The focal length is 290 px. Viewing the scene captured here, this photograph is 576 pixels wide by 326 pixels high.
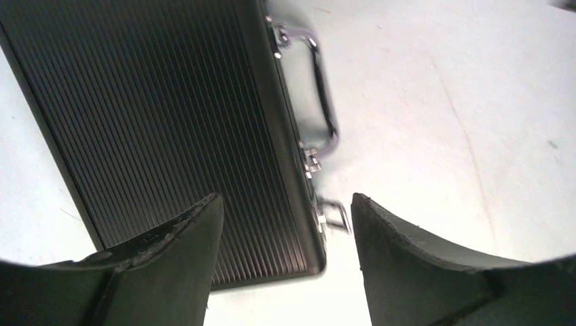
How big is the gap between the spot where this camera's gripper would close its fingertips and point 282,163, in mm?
75

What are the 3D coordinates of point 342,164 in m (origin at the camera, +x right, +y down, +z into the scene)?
(0.051, 0.000, 0.282)

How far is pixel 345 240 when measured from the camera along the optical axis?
11.95 inches

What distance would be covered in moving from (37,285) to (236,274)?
227 mm

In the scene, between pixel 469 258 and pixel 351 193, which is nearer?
pixel 469 258

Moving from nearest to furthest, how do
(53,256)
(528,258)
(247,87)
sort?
(247,87), (528,258), (53,256)

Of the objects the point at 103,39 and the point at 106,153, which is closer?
the point at 103,39

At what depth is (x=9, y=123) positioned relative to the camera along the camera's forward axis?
1.026 feet

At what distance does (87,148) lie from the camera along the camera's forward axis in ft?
0.780

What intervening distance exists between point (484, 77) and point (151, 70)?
0.271 m

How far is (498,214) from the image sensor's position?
0.909ft

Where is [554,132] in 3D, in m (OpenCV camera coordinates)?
(0.231, -0.027, 0.251)

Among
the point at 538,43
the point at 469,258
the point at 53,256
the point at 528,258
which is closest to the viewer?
the point at 469,258

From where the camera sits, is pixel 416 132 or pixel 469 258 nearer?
pixel 469 258

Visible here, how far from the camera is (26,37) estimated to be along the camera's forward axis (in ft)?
0.717

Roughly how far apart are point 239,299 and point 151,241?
290 millimetres

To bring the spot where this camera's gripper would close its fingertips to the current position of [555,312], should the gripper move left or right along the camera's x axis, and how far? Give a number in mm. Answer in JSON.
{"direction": "right", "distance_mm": 37}

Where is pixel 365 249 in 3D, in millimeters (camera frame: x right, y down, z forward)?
(31, 34, 117)

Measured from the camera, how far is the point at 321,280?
32.0cm

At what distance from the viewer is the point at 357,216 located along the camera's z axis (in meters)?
0.131

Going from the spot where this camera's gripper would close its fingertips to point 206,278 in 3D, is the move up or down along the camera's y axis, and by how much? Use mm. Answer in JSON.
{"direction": "down", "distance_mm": 28}

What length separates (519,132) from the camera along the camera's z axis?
0.255 meters

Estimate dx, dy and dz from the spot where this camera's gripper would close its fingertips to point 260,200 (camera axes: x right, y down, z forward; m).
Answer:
(-0.021, 0.011, 0.083)

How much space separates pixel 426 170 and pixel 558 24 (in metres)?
0.150

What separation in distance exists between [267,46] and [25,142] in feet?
0.981

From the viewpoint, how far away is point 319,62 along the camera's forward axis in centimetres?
25.4

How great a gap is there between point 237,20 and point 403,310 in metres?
0.195
